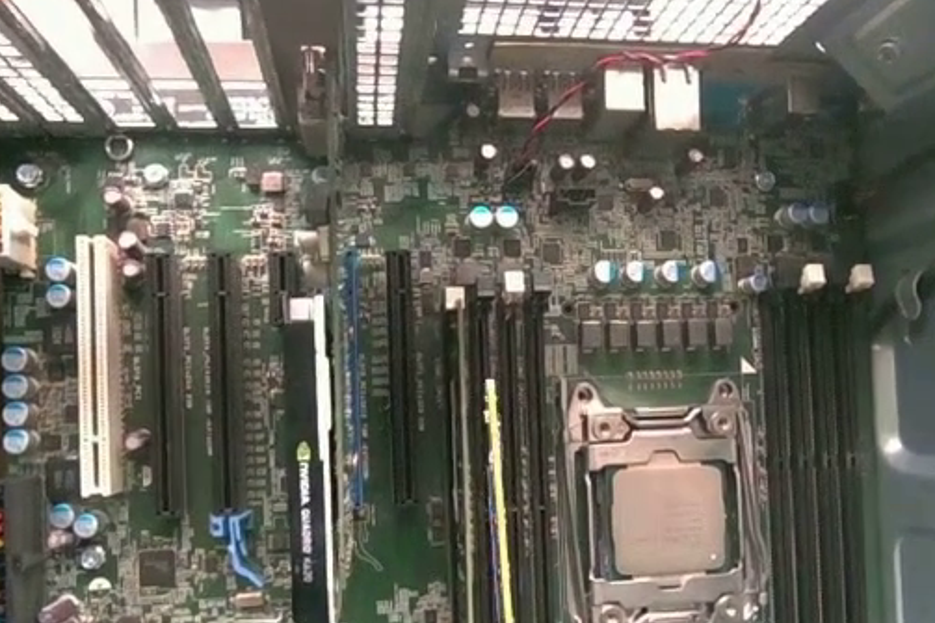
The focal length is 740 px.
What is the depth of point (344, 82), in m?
0.220
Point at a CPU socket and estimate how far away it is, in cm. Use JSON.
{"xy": [666, 521], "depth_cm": 27.2}
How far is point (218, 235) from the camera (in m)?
0.260
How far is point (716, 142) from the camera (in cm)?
28.7
